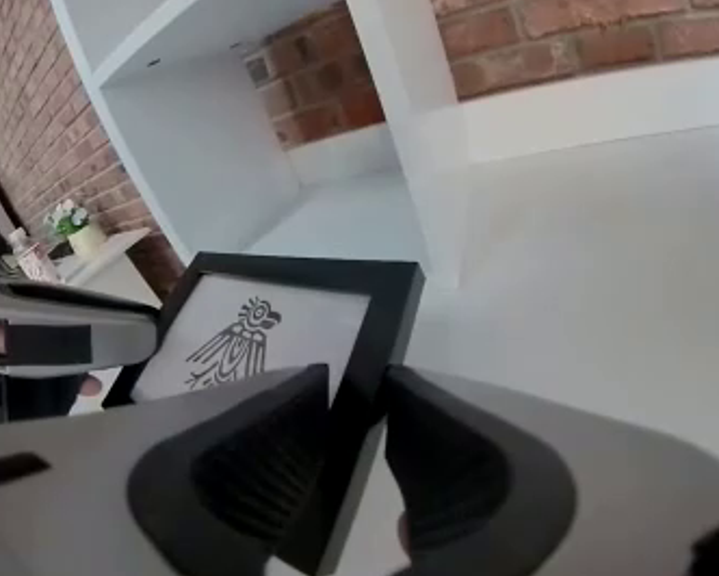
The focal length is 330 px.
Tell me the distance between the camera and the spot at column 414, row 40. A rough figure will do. 18 cm
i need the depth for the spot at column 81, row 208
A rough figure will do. 81 cm
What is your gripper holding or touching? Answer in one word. Frame
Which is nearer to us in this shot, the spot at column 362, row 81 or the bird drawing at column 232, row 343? the bird drawing at column 232, row 343
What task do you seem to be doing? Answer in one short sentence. I seem to be moving a black picture frame at a white shelf unit.
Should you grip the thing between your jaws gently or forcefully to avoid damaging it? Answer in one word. Gently
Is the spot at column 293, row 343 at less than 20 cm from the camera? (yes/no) yes
